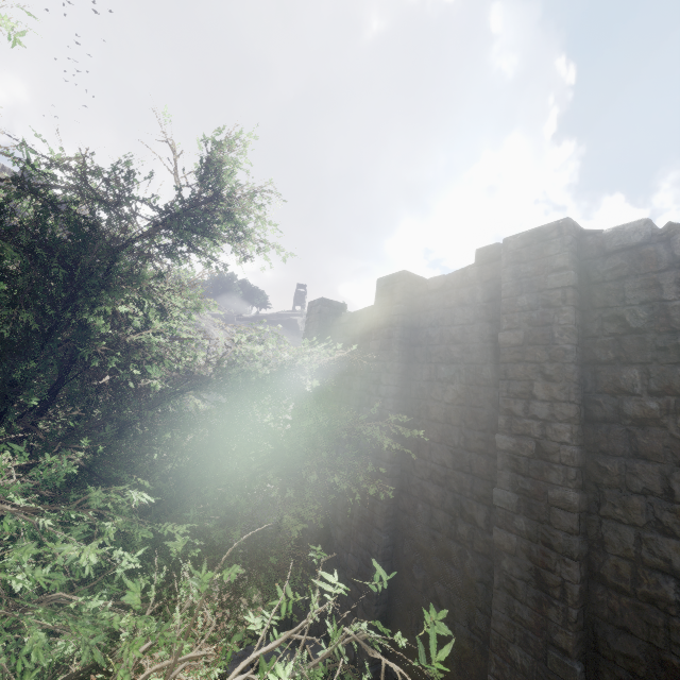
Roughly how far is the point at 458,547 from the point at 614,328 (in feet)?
17.1

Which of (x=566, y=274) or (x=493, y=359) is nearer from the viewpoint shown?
(x=566, y=274)

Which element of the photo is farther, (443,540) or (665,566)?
(443,540)

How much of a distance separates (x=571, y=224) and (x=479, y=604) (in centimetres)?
732

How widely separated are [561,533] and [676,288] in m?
4.09

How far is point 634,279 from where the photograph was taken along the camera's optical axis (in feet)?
18.0

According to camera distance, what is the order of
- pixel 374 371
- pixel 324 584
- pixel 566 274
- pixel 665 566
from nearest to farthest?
pixel 324 584, pixel 665 566, pixel 566 274, pixel 374 371

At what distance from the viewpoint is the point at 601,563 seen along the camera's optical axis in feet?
16.9

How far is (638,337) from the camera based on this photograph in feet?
17.4

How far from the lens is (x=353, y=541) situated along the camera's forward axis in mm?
9359

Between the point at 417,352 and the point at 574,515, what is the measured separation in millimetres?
4898

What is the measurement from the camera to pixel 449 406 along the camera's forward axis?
8000mm

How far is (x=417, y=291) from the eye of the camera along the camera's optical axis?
9703 mm

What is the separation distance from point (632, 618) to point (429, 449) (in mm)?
4173

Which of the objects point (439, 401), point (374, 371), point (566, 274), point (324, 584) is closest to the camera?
point (324, 584)

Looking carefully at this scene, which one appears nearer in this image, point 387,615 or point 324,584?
point 324,584

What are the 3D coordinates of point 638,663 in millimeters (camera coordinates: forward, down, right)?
(4621, 4397, 4051)

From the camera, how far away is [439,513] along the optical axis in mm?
7672

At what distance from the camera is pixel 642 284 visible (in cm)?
538

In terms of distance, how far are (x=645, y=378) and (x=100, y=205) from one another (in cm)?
749

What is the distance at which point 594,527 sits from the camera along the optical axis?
17.4 ft

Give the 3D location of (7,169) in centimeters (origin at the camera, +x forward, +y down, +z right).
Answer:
(2609, -1309, -2548)

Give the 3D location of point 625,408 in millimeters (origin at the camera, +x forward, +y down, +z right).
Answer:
(5262, 1061, 4415)
